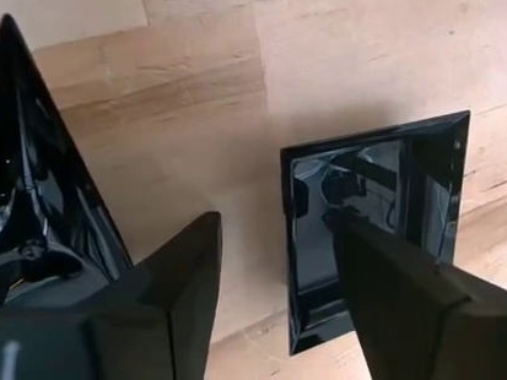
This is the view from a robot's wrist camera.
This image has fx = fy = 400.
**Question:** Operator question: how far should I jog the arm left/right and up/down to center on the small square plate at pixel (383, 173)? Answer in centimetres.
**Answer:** right 3 cm, then up 2 cm

